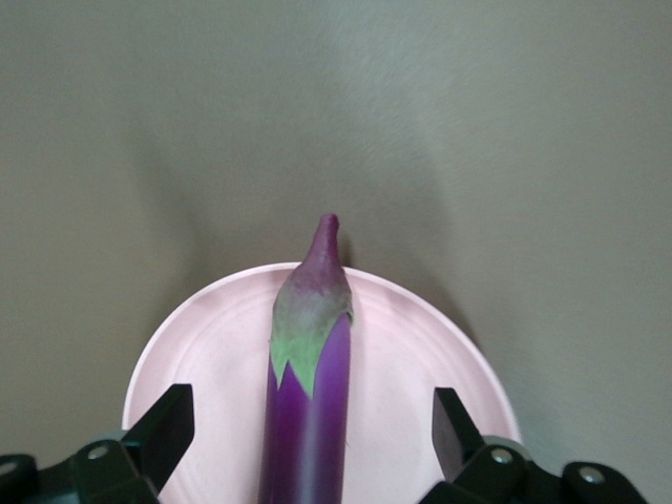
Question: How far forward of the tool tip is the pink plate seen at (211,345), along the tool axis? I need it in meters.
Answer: 0.051

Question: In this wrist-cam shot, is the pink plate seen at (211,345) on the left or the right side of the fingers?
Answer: left

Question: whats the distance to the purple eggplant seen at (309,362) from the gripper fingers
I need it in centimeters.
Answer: 2.2

